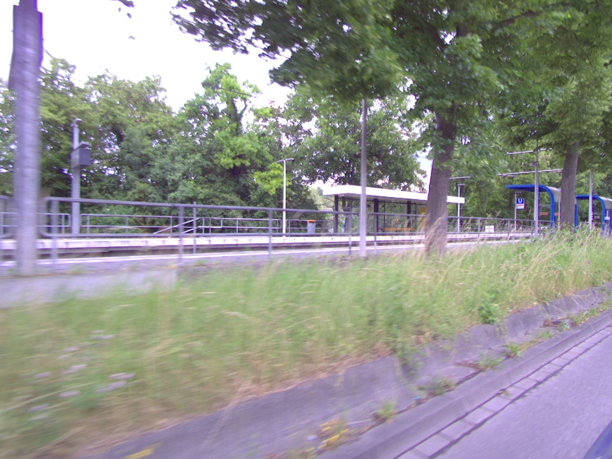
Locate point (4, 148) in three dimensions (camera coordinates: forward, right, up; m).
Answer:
(25.17, -19.23, 5.01)

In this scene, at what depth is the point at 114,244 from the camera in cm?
1328

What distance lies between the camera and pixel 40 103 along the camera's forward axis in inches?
183

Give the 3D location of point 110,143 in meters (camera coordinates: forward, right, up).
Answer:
(28.49, -14.24, 6.06)

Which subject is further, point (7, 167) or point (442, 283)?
point (7, 167)

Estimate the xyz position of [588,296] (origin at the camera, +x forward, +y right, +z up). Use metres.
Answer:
(6.79, 5.09, -1.16)

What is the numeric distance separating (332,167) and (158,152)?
11.9m

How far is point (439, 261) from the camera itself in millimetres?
6310

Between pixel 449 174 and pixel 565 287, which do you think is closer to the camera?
pixel 565 287

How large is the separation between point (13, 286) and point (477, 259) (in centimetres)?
678

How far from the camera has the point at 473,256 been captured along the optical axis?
702 centimetres

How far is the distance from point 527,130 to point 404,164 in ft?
50.9

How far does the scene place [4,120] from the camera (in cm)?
2468

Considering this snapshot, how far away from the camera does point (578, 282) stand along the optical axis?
6.76m

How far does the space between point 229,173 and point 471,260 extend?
21.5m

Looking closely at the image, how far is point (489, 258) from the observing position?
6.85 m

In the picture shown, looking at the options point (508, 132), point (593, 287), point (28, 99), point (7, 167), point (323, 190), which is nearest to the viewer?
point (28, 99)

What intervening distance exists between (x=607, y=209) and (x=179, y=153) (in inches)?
981

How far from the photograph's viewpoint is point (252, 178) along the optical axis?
24.2 m

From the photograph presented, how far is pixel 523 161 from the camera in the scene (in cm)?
4215

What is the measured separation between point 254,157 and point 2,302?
20943mm

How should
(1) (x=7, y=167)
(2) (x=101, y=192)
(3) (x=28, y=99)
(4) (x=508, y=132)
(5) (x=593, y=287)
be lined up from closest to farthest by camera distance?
(3) (x=28, y=99), (5) (x=593, y=287), (4) (x=508, y=132), (2) (x=101, y=192), (1) (x=7, y=167)

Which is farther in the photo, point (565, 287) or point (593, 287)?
point (593, 287)
